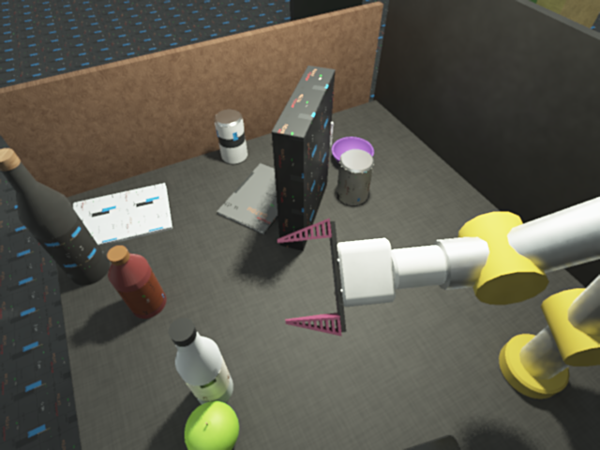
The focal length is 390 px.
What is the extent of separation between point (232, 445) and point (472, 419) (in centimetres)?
37.2

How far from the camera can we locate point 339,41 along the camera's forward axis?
3.395ft

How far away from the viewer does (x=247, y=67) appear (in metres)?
0.965

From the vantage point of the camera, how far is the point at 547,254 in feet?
1.298

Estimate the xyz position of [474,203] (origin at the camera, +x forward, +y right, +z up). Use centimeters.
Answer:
(90.0, 40.5, 4.9)

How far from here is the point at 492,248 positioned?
0.424 m

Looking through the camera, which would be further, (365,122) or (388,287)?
(365,122)

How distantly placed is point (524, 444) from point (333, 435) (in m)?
0.289

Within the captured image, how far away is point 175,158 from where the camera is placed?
105.4cm

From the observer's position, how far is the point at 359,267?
17.07 inches

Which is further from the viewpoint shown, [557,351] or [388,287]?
[557,351]

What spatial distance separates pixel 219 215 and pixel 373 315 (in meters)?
0.403

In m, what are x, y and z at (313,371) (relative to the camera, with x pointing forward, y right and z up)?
(0.659, 0.023, -0.249)

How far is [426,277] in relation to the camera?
1.406ft

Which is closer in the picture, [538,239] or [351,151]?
[538,239]

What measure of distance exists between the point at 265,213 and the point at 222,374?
0.395 m

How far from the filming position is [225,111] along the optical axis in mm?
928
